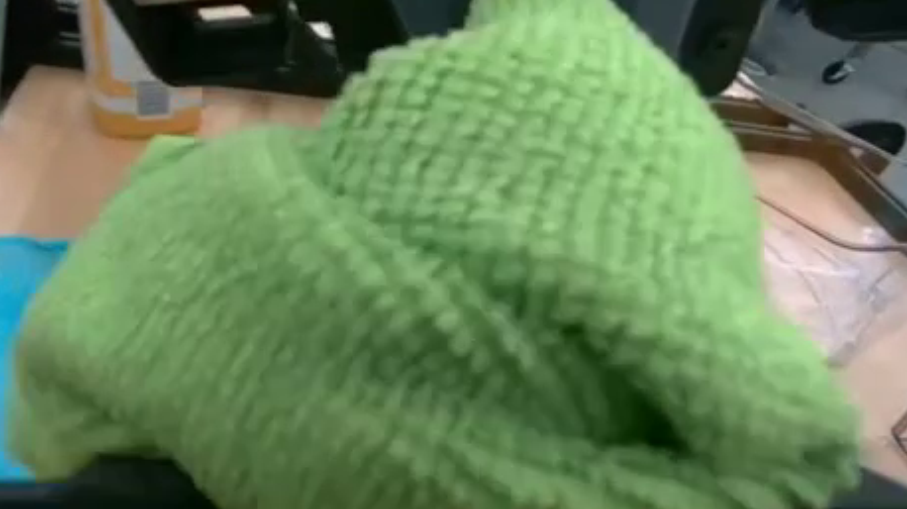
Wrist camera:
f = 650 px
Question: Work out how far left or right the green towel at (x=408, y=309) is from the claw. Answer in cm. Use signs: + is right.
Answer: -0.9

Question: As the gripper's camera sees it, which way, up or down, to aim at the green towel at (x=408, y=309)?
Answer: up

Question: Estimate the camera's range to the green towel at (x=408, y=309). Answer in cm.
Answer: 5.4

